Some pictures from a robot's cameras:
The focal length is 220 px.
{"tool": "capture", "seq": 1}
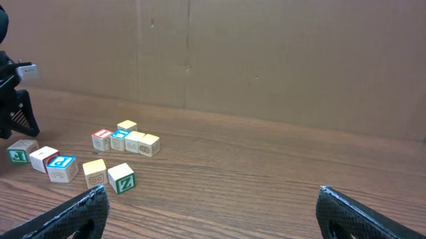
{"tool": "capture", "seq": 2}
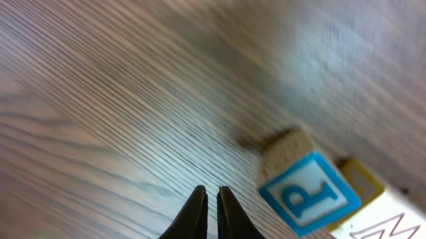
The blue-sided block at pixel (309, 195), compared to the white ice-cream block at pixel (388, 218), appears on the left side in the image.
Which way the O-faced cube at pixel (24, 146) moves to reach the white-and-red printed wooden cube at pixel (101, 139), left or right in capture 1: right.
